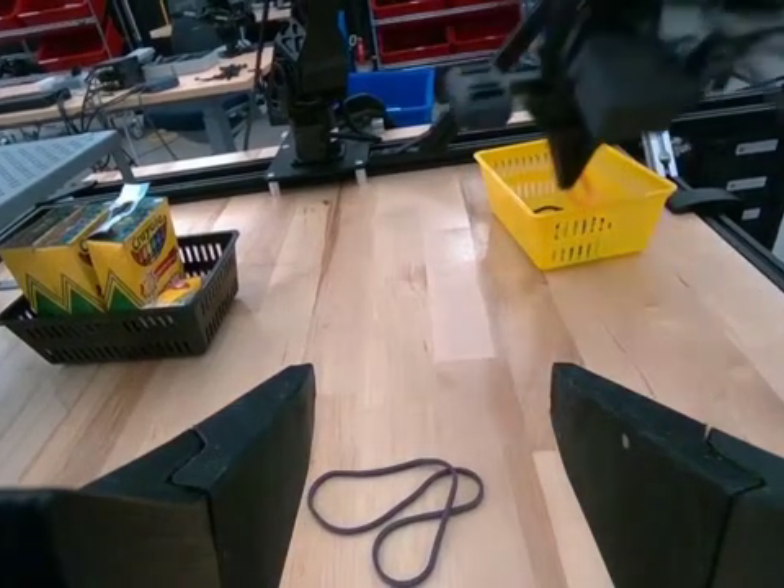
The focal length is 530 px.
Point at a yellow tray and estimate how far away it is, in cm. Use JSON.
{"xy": [588, 222], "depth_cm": 39.6}
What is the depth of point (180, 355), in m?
0.392
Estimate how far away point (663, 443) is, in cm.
7.0
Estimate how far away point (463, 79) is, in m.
0.355
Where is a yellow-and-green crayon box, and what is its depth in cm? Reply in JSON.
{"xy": [134, 253], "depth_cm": 35.9}
